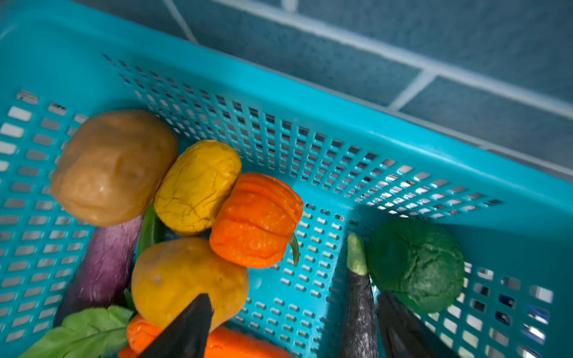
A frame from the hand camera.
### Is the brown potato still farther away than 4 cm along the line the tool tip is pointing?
yep

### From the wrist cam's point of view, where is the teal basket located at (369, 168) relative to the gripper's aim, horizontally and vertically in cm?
right 5.3 cm, up 3.8 cm

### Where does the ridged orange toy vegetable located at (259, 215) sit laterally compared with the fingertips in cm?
left 1.9 cm

